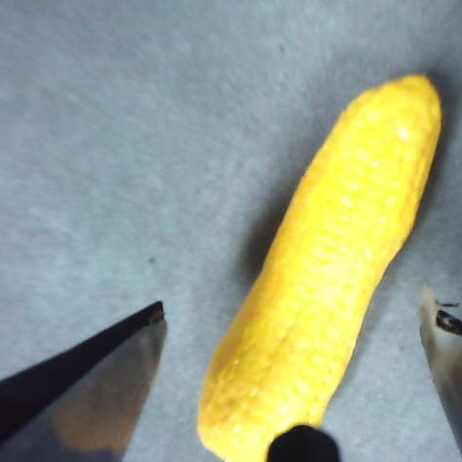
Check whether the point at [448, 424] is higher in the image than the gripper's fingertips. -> No.
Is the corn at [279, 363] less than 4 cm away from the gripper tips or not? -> Yes.
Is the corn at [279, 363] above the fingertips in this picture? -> No.
